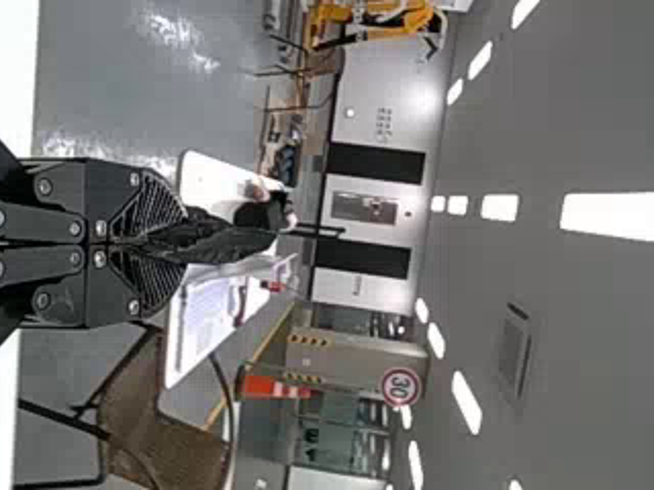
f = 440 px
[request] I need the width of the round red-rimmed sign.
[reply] 45 centimeters
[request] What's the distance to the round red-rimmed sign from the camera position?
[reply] 511 centimeters
